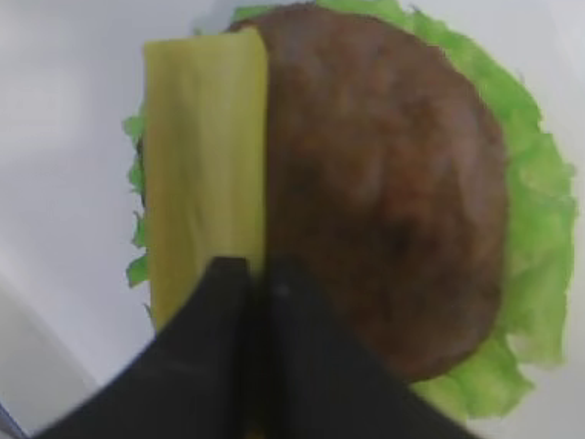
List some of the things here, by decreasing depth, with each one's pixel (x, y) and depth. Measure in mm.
green lettuce leaf: [140, 238], 234 mm
brown burger patty: [386, 166], 160 mm

